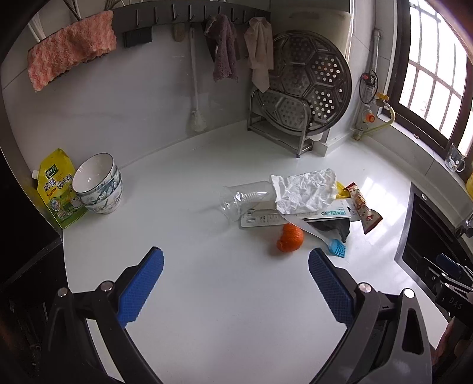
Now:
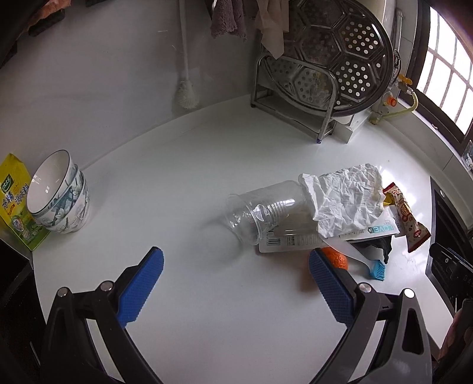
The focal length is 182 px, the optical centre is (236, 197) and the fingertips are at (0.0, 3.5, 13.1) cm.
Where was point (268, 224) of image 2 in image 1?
[247, 208]
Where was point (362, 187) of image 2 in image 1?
[318, 184]
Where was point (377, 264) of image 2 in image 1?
[335, 242]
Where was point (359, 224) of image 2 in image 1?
[311, 207]
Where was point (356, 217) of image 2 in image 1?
[309, 202]
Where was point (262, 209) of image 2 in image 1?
[241, 195]
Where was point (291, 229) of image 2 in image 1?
[263, 212]
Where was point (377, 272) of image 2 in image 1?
[336, 249]
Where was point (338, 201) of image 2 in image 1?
[297, 193]
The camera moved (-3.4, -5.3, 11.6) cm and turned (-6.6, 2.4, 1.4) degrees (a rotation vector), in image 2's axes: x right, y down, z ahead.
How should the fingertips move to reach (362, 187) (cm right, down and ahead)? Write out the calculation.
Match in image 1: (318, 184)
Lens distortion: too large to triangulate
Depth ≈ 21.2 cm
Right of the camera ≈ 17.8 cm
Down from the camera ≈ -1.5 cm
From the fingertips = (right, down, depth) - fingertips = (17.8, -1.5, 21.2) - (0.0, 3.5, 13.1) = (17.8, -5.0, 8.1) cm
Between the fingers? no
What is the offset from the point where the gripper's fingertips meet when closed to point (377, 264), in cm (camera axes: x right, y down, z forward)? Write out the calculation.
Match in image 1: (335, 242)
Lens distortion: too large to triangulate
Depth ≈ 19.2 cm
Right of the camera ≈ 20.6 cm
Down from the camera ≈ 9.7 cm
From the fingertips = (right, down, depth) - fingertips = (20.6, 9.7, 19.2) - (0.0, 3.5, 13.1) = (20.6, 6.2, 6.1) cm
Between the fingers? no
